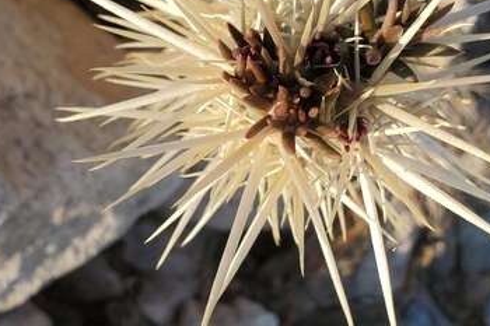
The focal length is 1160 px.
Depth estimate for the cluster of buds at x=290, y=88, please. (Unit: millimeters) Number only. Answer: 172
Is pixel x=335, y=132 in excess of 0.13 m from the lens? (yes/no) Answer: yes
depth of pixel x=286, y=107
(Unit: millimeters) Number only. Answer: 170
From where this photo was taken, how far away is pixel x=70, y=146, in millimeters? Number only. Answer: 236
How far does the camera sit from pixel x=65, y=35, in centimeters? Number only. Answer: 25
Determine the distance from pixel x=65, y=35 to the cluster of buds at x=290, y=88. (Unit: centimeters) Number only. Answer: 10
